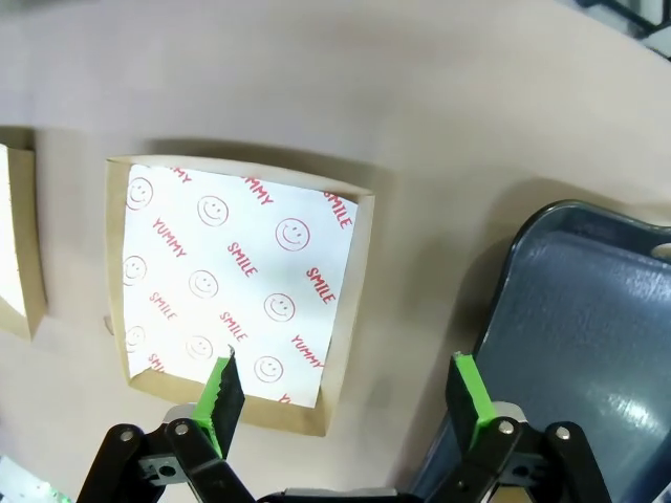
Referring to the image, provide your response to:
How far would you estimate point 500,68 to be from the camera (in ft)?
0.505

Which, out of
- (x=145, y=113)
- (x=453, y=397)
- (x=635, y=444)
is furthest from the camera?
(x=635, y=444)

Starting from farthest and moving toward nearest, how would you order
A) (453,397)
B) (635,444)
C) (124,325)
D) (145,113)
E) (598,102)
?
(635,444) → (124,325) → (145,113) → (598,102) → (453,397)

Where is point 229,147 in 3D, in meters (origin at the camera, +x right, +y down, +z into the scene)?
(-0.056, -0.057, 0.180)

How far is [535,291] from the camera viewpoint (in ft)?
0.619

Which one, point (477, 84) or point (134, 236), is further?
point (134, 236)

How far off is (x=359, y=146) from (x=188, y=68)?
3.82 inches

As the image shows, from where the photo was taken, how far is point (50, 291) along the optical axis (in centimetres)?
22.5

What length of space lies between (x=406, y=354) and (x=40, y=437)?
0.426m

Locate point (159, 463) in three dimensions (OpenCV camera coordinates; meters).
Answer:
(-0.048, 0.054, 0.083)

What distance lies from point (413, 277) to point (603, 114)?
136 millimetres

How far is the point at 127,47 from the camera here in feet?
0.535

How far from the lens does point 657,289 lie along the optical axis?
18.1 cm

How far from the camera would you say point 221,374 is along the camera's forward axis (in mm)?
119

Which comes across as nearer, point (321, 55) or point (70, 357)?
point (321, 55)

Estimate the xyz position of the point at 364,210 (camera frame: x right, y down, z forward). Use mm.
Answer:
(11, -24, 180)

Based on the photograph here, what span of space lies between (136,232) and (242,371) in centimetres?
10.6

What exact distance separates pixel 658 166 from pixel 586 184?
0.056 metres

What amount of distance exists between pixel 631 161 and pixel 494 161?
8.5 centimetres

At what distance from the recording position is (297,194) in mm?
183

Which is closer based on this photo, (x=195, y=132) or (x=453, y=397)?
(x=453, y=397)

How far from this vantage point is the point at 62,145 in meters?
0.185

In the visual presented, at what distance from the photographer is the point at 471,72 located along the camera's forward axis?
0.514 ft
